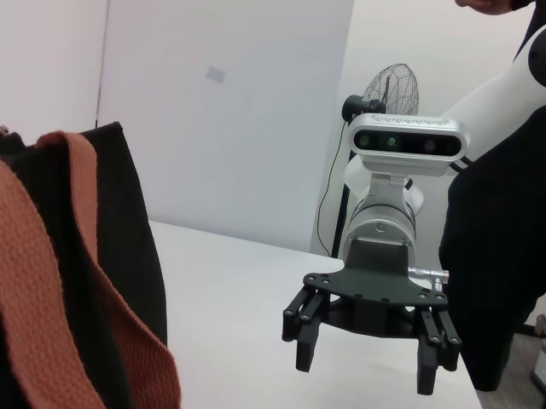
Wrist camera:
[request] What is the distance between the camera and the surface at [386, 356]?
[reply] 59.1 cm.
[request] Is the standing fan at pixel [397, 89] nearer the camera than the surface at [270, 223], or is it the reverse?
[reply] The surface at [270, 223].
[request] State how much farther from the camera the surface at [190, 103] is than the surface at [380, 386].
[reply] 39.7 cm.
